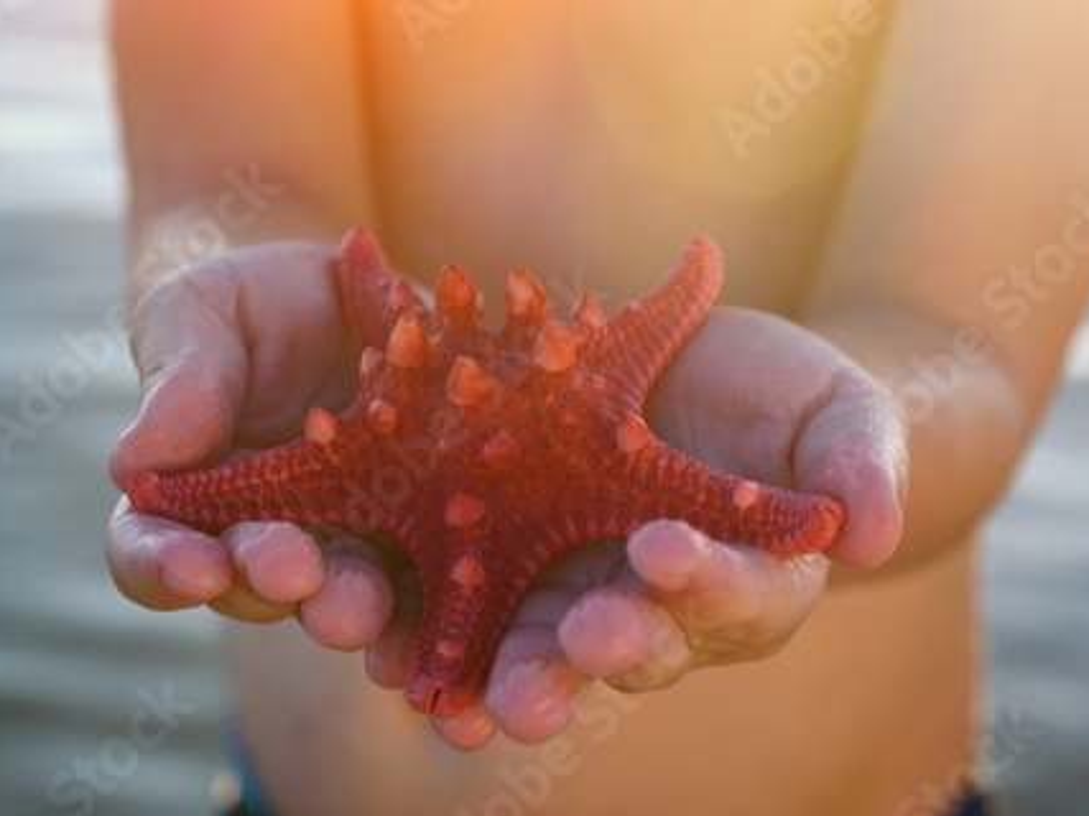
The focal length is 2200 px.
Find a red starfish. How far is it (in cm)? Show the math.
Pixel: (493, 452)
Edge pixels: (131, 488), (835, 503)
Size in pixels = sqrt((835 - 131)**2 + (503 - 488)**2) = 704 px
Real size ~ 12.3 cm
Depth = focal length * real size / size in pixels = 2200 * 12.3 / 704 = 38.4 cm
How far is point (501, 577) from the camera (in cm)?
37.7
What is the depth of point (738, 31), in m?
0.458
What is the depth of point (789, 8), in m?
0.454
